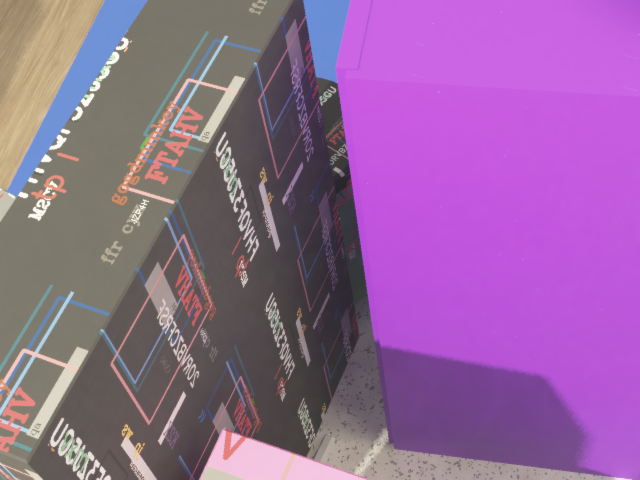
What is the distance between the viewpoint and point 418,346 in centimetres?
48.3

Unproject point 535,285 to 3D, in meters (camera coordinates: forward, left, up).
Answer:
(0.418, -0.086, -0.018)

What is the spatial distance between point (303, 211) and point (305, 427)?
0.158m

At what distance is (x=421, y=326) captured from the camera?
0.465 m

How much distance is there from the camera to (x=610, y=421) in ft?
1.691

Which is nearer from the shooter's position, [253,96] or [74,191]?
[74,191]

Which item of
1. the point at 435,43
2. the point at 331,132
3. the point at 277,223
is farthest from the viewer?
the point at 331,132

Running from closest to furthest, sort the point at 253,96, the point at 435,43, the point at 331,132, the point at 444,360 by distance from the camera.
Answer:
1. the point at 435,43
2. the point at 253,96
3. the point at 444,360
4. the point at 331,132

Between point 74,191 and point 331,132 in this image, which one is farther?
point 331,132

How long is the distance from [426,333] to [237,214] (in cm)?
11.7

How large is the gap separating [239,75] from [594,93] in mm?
127

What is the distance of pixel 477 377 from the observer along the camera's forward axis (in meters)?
0.500

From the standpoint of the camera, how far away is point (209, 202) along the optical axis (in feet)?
1.225

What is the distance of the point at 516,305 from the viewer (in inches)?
17.11

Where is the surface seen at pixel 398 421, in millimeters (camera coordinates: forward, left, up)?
(563, -42, -97)

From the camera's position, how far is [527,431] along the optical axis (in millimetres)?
544

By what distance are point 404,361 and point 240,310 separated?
0.335ft

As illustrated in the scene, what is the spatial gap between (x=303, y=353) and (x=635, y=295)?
0.185 metres

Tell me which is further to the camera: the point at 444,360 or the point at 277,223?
the point at 444,360

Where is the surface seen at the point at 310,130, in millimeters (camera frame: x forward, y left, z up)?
(452, 4, 47)

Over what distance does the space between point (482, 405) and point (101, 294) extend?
254mm

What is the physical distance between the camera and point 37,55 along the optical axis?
1.672 metres

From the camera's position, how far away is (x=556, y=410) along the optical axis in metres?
0.516
